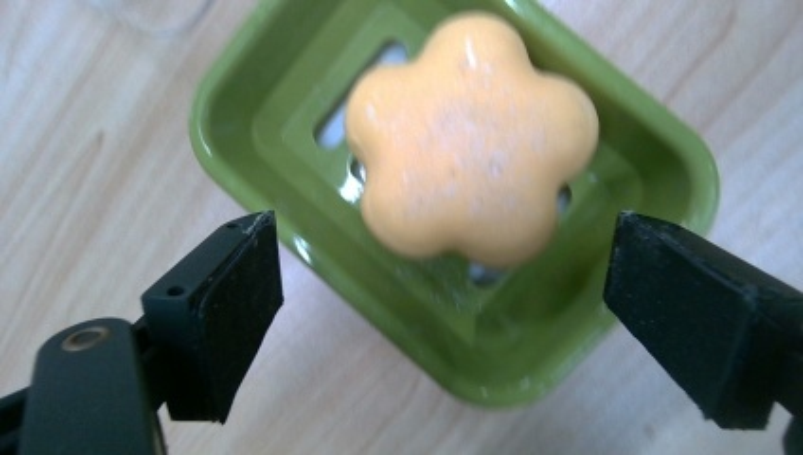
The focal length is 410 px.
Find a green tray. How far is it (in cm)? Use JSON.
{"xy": [500, 336], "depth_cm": 12.7}
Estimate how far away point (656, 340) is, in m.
0.080
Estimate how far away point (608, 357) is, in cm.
14.0
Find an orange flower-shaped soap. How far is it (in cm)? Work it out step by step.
Position in the image: (472, 127)
Endpoints: (374, 69), (552, 230)
Apparent size = sqrt((552 - 374)^2 + (230 - 69)^2) = 240 px
Real size: about 5.8 cm
Depth = focal length * real size / apparent size = 410 * 5.8 / 240 = 9.9 cm
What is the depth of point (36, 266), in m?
0.168
